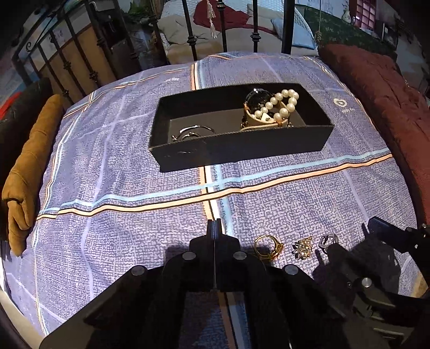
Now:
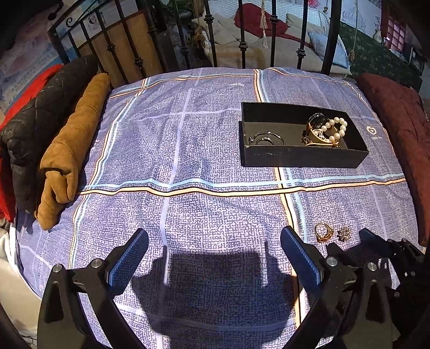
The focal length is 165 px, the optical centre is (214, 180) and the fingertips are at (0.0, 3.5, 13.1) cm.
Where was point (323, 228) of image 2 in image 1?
[269, 242]
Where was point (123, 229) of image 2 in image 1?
[61, 251]
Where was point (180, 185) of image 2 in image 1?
[98, 203]
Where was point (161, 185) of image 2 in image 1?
[86, 205]
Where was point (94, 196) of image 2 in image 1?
[43, 221]
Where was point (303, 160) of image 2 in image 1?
[231, 151]
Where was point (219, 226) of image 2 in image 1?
[129, 247]
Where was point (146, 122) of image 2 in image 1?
[83, 139]
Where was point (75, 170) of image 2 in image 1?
[28, 198]
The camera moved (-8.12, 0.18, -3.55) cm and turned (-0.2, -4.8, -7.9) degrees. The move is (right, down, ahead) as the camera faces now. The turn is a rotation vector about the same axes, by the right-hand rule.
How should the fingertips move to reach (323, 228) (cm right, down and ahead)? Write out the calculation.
Same point in image 1: (269, 242)
Lens distortion: too large to triangulate
Depth ≈ 16.0 cm
Right of the camera ≈ 13.0 cm
Down from the camera ≈ 5.7 cm
From the fingertips = (right, down, depth) − fingertips = (13.0, 5.7, 16.0) − (0.0, 3.5, 13.1) = (13.0, 2.2, 2.9) cm
Would the fingertips close on that exact spot? no
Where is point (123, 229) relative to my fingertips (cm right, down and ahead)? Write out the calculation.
Same point in image 1: (61, 251)
Lens distortion: too large to triangulate
Depth ≈ 17.7 cm
Right of the camera ≈ -11.3 cm
Down from the camera ≈ 6.0 cm
From the fingertips = (right, down, depth) − fingertips = (-11.3, 6.0, 17.7) − (0.0, 3.5, 13.1) = (-11.3, 2.5, 4.6) cm
Would the fingertips close on that exact spot? no
